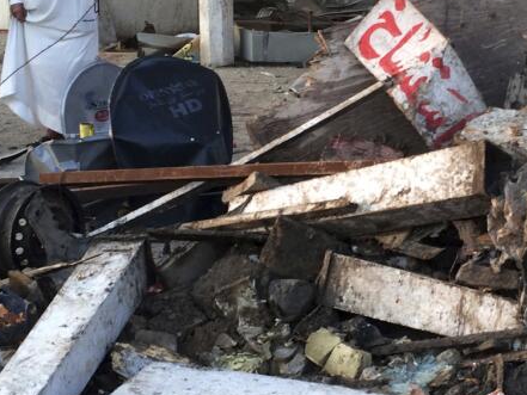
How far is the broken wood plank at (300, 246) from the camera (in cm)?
444.5
